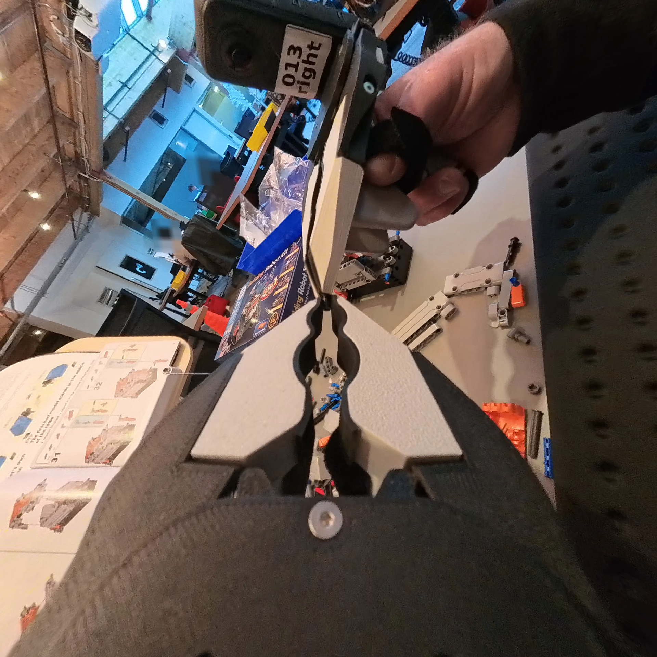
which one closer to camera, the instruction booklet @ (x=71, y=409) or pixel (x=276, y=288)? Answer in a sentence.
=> Checking the instruction booklet @ (x=71, y=409) against pixel (x=276, y=288), the one with less depth is the instruction booklet @ (x=71, y=409).
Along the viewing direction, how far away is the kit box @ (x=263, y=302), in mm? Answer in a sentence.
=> The camera sees the kit box @ (x=263, y=302) at a depth of 562 mm.
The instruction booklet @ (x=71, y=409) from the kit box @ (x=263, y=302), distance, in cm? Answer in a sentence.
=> As the crow flies, the instruction booklet @ (x=71, y=409) to the kit box @ (x=263, y=302) is 33.1 cm.
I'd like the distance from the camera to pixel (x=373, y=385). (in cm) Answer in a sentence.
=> The camera sees pixel (x=373, y=385) at a depth of 8.2 cm.
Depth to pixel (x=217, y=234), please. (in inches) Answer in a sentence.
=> In this image, the depth of pixel (x=217, y=234) is roughly 146.5 in.
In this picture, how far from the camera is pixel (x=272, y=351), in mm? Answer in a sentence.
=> In camera coordinates, pixel (x=272, y=351) has a depth of 95 mm.
